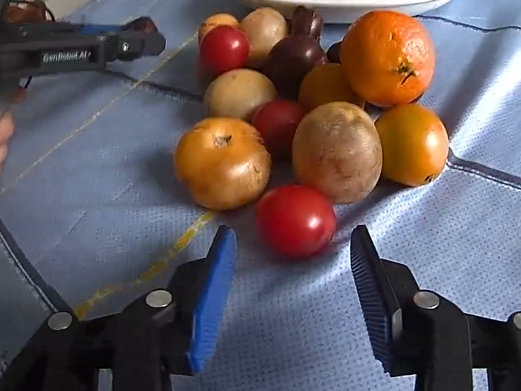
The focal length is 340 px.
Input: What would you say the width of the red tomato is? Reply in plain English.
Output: The breadth of the red tomato is about 3.0 centimeters.
